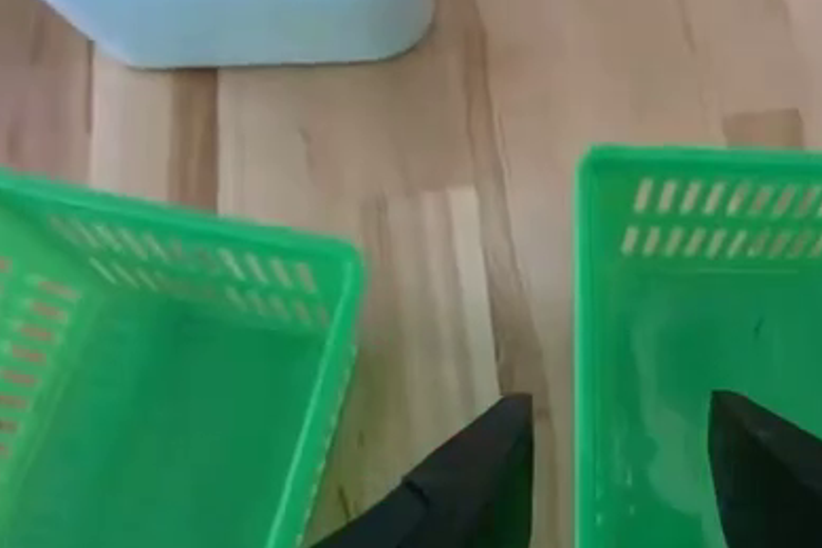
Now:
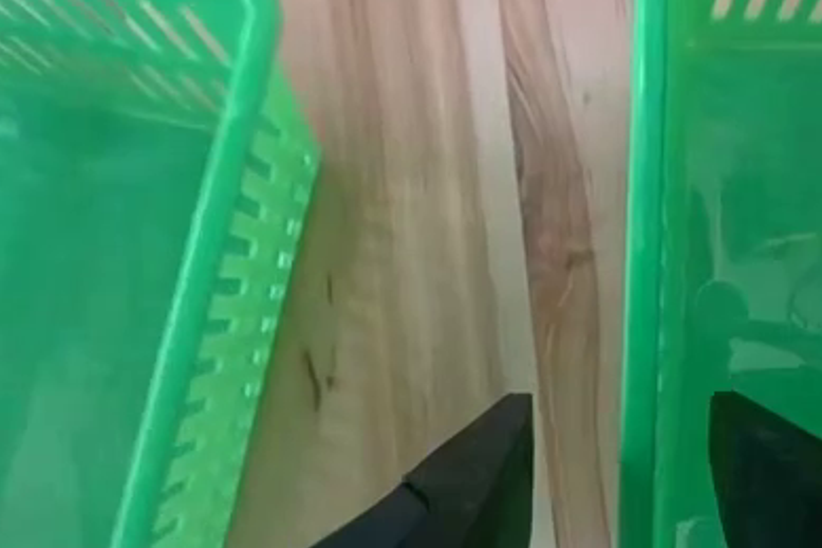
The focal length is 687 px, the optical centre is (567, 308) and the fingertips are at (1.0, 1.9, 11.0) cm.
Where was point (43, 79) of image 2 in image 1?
[159, 294]
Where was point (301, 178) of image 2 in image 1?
[348, 364]
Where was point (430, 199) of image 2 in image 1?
[433, 372]
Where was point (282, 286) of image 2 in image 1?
[329, 440]
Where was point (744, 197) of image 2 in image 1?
[651, 366]
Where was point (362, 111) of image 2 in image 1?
[385, 313]
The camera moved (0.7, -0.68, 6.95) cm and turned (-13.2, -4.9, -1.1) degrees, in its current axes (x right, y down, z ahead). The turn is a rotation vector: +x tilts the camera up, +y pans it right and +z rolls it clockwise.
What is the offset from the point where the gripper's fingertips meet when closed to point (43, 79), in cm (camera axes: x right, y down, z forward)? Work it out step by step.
Match in image 1: (159, 294)
Lens distortion: small
Without the rotation = (159, 294) rotated by (13.2, 4.9, 1.1) degrees = (225, 129)
Disparity in x = 225 - 43 = 182 px
Pixels from centre = 225 - 567 = -342 px
Depth = (focal length * move right - pixels from centre * move ahead) / disparity = (687 * 0.7 - (-342) * 6.95) / 182 = (480.9 - (-2376.9)) / 182 = 2857.8 / 182 = 15.7 cm
Right of the camera ≈ -12.2 cm
Down from the camera ≈ -5.3 cm
Offset = (right, down, depth) - fingertips = (-12.2, -5.3, 15.7) - (1.0, 1.9, 11.0) = (-13.2, -7.2, 4.7) cm
Would the fingertips close on that exact spot? no
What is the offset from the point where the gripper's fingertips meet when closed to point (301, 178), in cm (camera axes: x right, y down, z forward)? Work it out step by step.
Match in image 1: (348, 364)
Lens distortion: small
Without the rotation = (348, 364) rotated by (13.2, 4.9, 1.1) degrees = (410, 202)
Disparity in x = 410 - 301 = 109 px
Pixels from centre = 410 - 567 = -157 px
Depth = (focal length * move right - pixels from centre * move ahead) / disparity = (687 * 0.7 - (-157) * 6.95) / 109 = (480.9 - (-1091.15)) / 109 = 1572.05 / 109 = 14.4 cm
Right of the camera = (x - centre x) * depth / focal length = (301 - 567) * 14.4 / 687 = -5.6 cm
Down from the camera = (y - centre y) * depth / focal length = (178 - 308) * 14.4 / 687 = -2.7 cm
Offset = (right, down, depth) - fingertips = (-5.6, -2.7, 14.4) - (1.0, 1.9, 11.0) = (-6.6, -4.6, 3.4) cm
Would the fingertips close on that exact spot? no
